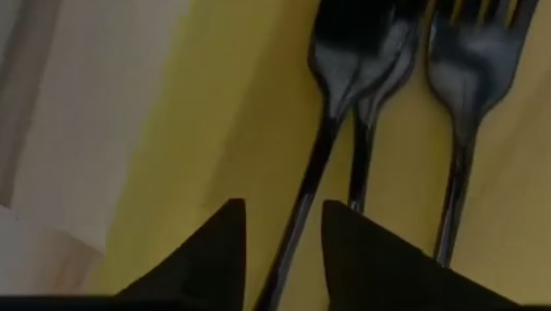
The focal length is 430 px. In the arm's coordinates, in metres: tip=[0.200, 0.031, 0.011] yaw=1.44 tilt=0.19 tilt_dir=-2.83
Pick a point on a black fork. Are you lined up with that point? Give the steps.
Black fork: pixel (284, 253)
Where the gripper would land: (294, 196)
Offset right in the picture ≈ -0.002 m
Offset up in the picture ≈ -0.019 m
Picture right, in the arm's axes = (cos(yaw), sin(yaw)) = (cos(1.44), sin(1.44)) = (0.130, 0.991)
Picture up, in the arm's axes = (-sin(yaw), cos(yaw)) = (-0.991, 0.130)
Move = offset right × picture right + offset up × picture up = -0.002 × (0.130, 0.991) + (-0.019) × (-0.991, 0.130) = (0.019, -0.004) m
Target = tip + move = (0.200, 0.031) + (0.019, -0.004) = (0.219, 0.027) m
Length of the move = √(0.019² + (-0.004)²) = 0.019 m
Lined up (within 0.02 m)? 0.019 < 0.02, so yes
